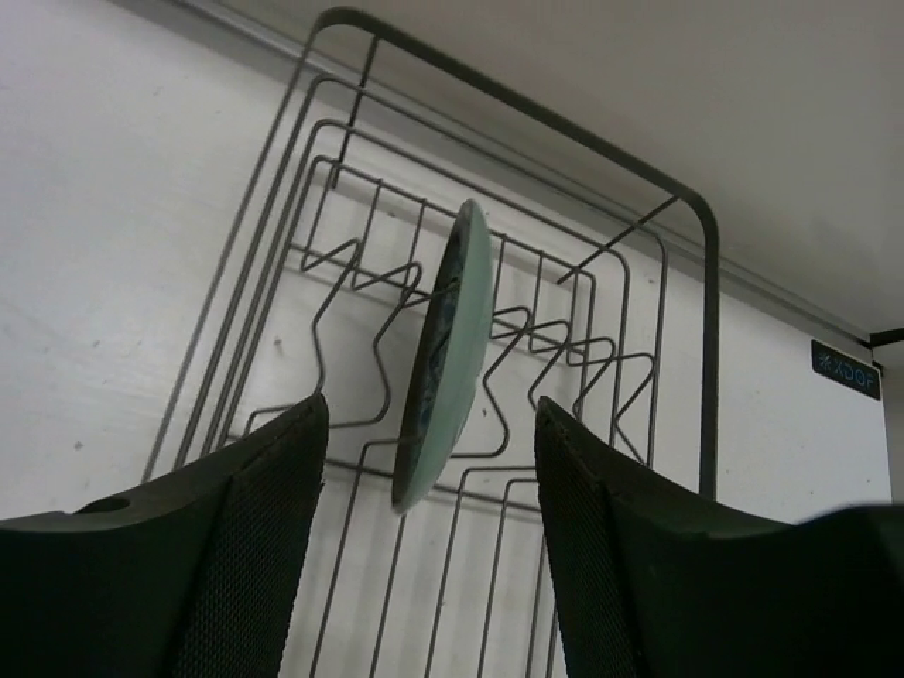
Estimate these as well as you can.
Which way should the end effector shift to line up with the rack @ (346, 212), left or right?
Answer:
left
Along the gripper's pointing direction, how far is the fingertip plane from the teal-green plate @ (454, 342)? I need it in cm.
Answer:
roughly 5.1 centimetres
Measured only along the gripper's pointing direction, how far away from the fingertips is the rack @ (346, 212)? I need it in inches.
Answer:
roughly 8.3 inches
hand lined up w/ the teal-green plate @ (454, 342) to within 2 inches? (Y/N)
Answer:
Y
